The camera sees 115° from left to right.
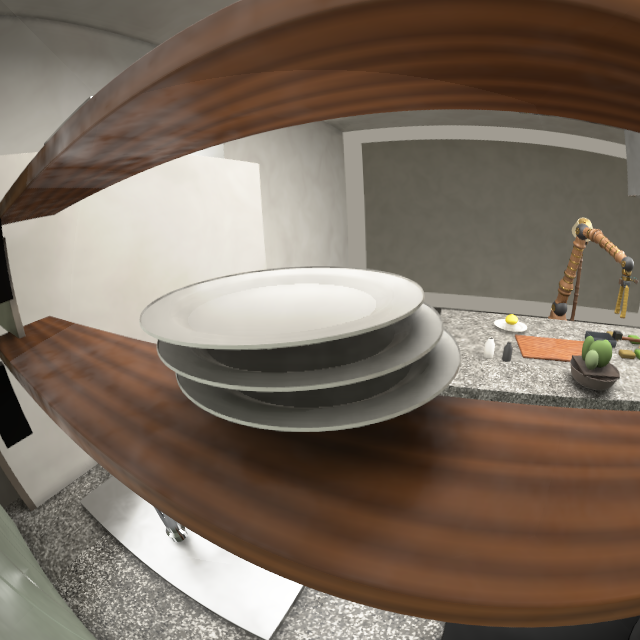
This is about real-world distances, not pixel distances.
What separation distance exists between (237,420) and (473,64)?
7.83 inches

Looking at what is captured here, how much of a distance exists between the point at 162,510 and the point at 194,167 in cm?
131.2

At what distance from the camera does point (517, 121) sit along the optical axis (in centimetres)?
301.5

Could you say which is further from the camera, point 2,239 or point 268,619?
point 268,619

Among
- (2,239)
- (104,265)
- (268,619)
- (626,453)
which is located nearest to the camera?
(626,453)

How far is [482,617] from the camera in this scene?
69mm

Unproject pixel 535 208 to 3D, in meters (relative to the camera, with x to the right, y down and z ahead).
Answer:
(4.197, -2.172, 4.950)

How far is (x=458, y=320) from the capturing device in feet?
6.81

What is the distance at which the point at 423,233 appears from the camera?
609.5cm

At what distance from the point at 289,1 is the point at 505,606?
0.23 meters

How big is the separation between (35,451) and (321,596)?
87.5 centimetres

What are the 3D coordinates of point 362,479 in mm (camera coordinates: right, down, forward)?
(20, 75, 136)

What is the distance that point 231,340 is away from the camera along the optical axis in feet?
0.42

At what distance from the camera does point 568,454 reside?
0.12m

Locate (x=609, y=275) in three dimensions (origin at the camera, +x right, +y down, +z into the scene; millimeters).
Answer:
(5944, -914, 4578)

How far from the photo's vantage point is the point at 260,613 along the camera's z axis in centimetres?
42.4

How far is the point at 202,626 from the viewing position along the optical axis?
0.39 meters

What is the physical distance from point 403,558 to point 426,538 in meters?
0.01

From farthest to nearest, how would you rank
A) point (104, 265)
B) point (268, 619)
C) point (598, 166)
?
point (598, 166), point (104, 265), point (268, 619)

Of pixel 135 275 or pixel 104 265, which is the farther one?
pixel 135 275

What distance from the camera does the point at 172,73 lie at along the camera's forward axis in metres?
0.11

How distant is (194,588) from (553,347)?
77.26 inches

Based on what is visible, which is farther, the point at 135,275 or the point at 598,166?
the point at 598,166
